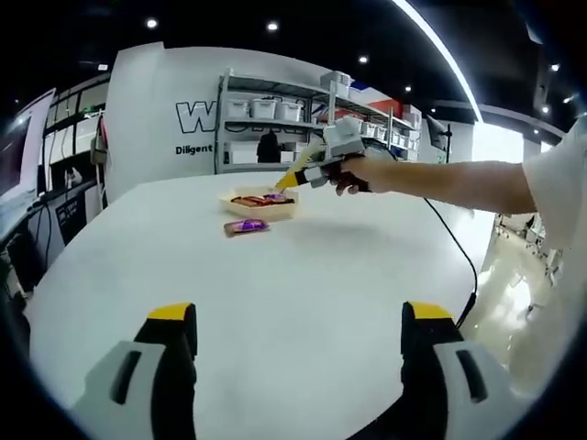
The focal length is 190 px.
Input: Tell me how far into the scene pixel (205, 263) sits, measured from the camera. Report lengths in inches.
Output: 10.4 in
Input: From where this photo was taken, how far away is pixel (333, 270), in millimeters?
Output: 275 mm
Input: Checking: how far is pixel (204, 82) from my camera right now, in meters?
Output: 1.925 m
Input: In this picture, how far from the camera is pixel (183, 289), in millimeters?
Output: 206 mm
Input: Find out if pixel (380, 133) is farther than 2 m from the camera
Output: Yes
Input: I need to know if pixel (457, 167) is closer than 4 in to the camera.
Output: No
